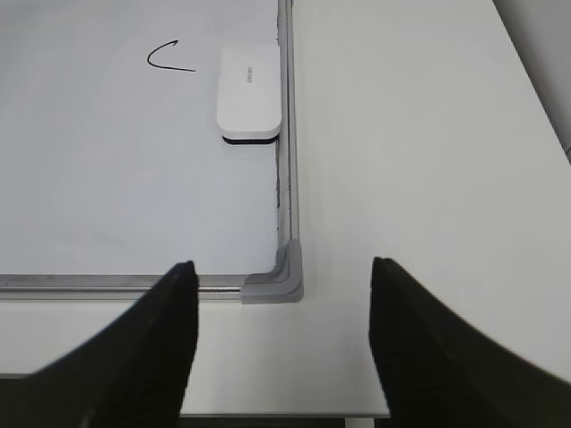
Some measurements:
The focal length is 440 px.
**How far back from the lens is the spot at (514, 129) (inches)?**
17.4

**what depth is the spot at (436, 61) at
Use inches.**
19.6

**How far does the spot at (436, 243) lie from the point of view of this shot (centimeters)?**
36.9

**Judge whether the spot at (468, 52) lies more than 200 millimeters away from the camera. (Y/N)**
Y

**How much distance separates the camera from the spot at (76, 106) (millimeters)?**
445

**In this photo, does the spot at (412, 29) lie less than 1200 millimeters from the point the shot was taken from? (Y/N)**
Y

